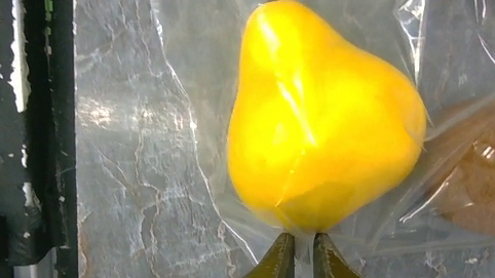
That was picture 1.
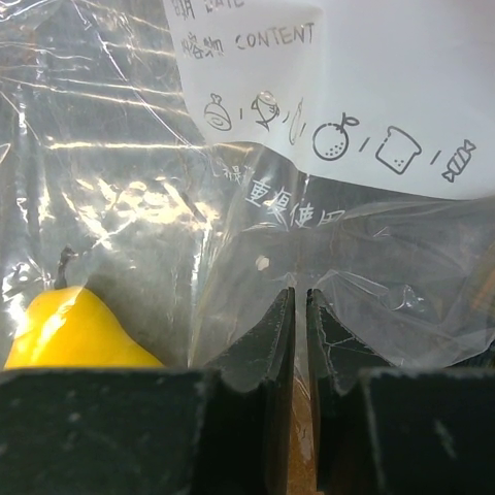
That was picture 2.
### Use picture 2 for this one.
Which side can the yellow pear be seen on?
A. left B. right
A

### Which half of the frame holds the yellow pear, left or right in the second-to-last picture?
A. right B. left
A

